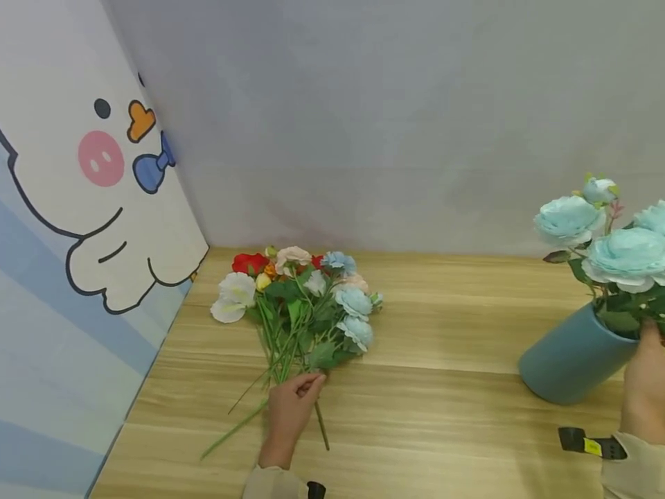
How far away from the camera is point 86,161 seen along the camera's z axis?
1.577ft

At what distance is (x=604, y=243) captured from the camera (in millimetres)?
389

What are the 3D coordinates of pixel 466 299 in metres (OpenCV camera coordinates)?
(0.264, 0.111, 0.707)

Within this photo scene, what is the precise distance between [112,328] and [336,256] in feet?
1.316

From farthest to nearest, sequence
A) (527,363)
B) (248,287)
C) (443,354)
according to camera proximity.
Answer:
(248,287)
(443,354)
(527,363)

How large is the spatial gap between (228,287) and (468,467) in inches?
19.85

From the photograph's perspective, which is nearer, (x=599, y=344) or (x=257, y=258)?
(x=599, y=344)

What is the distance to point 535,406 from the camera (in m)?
0.558

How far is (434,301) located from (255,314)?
36.0 centimetres

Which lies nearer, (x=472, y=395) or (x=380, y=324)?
(x=472, y=395)

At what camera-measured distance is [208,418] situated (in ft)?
1.839

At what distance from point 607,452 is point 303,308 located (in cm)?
47.2

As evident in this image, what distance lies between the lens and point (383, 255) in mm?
821

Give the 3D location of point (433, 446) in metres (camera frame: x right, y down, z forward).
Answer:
(0.147, 0.317, 0.515)

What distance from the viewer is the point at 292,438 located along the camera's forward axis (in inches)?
18.29

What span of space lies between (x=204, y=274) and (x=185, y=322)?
134 millimetres

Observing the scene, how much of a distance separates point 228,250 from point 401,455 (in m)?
0.597

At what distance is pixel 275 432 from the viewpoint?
0.464 meters

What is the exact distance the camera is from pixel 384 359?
24.61 inches

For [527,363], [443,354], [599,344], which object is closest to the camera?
[599,344]

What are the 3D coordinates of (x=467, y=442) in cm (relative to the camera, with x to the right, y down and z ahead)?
(19.6, 31.2, 51.7)

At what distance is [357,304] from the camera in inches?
24.34
